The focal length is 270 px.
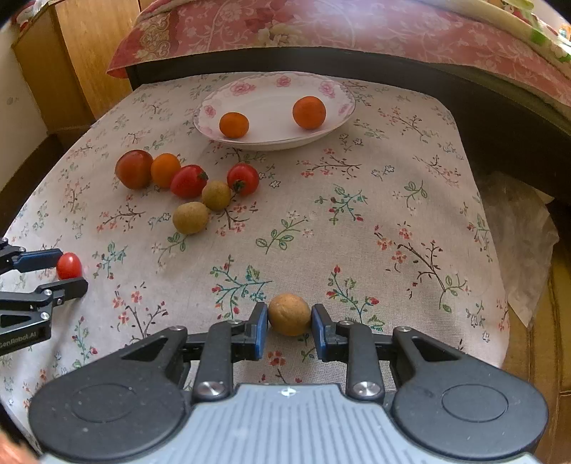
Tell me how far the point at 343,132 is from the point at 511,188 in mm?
522

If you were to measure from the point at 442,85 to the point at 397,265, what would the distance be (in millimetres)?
333

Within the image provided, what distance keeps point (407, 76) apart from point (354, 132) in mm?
181

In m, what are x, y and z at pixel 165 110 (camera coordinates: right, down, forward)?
(-0.192, -0.216, 0.345)

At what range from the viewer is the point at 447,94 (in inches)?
12.32

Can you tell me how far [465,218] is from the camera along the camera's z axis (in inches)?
7.72

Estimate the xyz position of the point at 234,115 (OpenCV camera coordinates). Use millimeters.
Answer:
(-56, -138, 251)

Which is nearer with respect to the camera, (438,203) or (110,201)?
(438,203)

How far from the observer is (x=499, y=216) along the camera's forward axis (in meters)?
0.45

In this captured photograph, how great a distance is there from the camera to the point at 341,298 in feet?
0.57

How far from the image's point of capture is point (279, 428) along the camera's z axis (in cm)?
4.5

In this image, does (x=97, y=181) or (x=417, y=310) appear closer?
(x=417, y=310)

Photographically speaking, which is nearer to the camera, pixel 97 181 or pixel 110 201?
pixel 110 201

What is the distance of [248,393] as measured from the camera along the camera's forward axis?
0.184ft

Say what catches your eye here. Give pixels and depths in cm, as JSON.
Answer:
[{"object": "firm longan", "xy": [288, 314], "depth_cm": 13.4}]

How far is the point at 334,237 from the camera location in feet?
0.66

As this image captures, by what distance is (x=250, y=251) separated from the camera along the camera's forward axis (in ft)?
0.66

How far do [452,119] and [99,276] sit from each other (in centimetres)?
46.1
